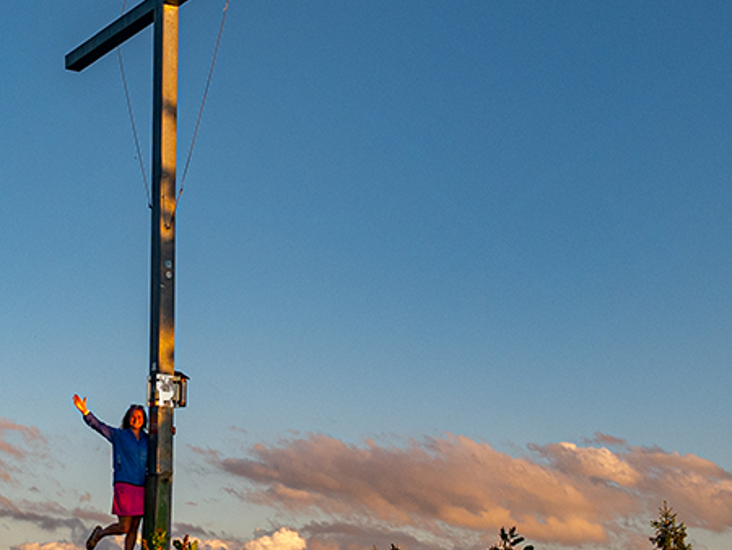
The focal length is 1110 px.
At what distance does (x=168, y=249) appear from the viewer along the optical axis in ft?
37.8

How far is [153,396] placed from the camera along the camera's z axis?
11.1 metres

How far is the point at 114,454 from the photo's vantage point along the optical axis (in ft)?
40.3

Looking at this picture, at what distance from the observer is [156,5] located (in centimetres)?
1254

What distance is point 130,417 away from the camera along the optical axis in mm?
12383

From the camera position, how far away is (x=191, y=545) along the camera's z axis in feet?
27.1
